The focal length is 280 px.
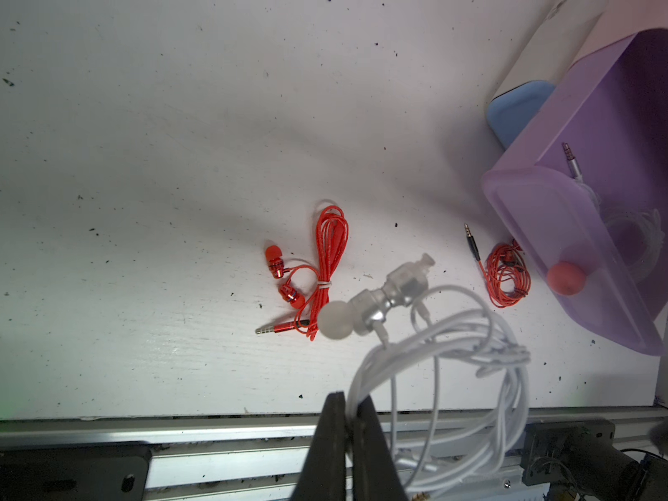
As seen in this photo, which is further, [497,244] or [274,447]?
[497,244]

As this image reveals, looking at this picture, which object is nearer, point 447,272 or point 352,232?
point 352,232

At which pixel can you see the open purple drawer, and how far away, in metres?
(532, 203), 0.182 metres

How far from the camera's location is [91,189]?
0.185 m

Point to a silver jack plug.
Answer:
(572, 160)

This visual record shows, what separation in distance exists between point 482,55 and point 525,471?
464mm

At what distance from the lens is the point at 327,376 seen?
0.249 meters

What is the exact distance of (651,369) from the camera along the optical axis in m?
0.462

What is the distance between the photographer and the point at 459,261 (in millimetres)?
291

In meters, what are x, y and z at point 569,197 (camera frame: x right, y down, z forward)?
(0.139, -0.029, 0.156)

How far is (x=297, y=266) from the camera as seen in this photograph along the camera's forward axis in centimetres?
22.9

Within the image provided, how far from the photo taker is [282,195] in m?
0.224

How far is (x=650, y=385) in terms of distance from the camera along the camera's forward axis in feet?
1.525

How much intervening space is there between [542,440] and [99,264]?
1.644 feet

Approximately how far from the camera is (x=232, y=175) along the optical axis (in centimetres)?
21.1

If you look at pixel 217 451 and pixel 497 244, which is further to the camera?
pixel 497 244

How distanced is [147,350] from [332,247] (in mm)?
146

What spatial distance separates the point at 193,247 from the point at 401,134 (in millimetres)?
196

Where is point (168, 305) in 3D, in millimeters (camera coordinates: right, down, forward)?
(-114, 36, 204)

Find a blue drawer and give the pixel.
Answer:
(516, 108)
